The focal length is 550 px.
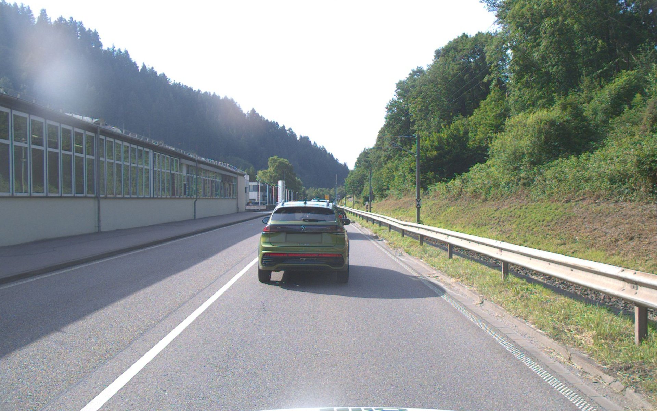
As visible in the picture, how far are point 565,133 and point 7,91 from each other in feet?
115

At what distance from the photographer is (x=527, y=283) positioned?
365 inches

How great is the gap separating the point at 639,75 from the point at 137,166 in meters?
41.6

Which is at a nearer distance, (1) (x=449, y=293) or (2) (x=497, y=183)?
(1) (x=449, y=293)

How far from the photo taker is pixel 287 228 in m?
9.57

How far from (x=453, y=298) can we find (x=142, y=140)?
23745 millimetres

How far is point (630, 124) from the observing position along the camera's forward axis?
1444 inches

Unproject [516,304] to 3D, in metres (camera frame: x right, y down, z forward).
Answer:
(2.50, 1.34, 7.56)

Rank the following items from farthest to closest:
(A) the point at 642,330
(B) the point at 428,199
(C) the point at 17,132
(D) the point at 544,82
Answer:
(B) the point at 428,199, (D) the point at 544,82, (C) the point at 17,132, (A) the point at 642,330

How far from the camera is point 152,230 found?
25452 millimetres

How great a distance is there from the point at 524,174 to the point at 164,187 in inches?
947

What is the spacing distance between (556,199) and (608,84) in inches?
702

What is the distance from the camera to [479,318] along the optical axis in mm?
7412

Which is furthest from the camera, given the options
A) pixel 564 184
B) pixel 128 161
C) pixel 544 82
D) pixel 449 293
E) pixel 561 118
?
pixel 544 82

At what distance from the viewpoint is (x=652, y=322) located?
234 inches

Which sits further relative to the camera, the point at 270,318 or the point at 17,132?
the point at 17,132

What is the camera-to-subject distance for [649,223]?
68.7ft

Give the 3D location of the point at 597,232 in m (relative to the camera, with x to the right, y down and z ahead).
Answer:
(11.02, 1.22, 23.08)

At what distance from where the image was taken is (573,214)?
2664 cm

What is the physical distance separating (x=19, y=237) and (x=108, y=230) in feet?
22.6

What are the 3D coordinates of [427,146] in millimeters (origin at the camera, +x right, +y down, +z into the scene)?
(12491, -7017, 73522)

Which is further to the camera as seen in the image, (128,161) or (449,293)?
(128,161)

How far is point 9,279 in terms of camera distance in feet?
32.5
